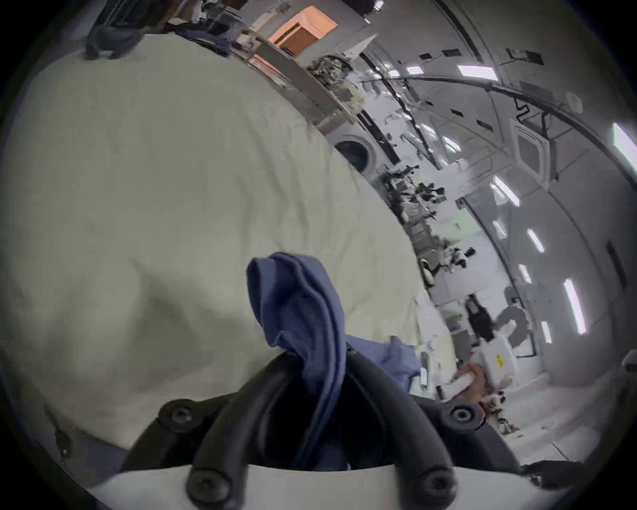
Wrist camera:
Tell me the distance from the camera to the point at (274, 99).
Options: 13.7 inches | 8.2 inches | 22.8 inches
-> 22.8 inches
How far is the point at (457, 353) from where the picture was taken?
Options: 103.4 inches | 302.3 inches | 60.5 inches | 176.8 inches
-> 103.4 inches
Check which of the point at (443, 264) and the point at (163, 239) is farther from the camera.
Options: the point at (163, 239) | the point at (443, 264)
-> the point at (443, 264)
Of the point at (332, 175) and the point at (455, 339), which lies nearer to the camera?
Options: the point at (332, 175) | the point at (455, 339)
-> the point at (332, 175)
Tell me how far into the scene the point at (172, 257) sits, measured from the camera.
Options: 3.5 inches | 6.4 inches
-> 6.4 inches
